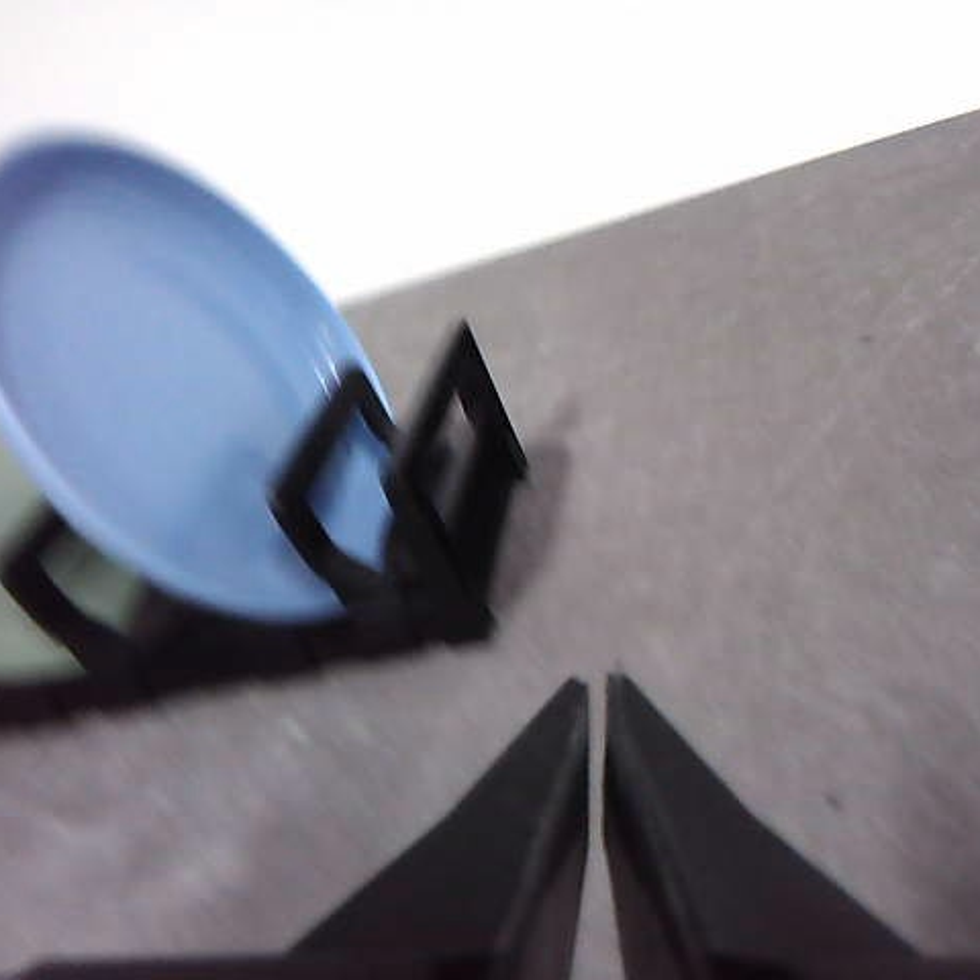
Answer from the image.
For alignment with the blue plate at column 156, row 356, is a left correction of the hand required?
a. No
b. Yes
b

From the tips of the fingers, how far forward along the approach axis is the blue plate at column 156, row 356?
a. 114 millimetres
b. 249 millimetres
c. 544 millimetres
b

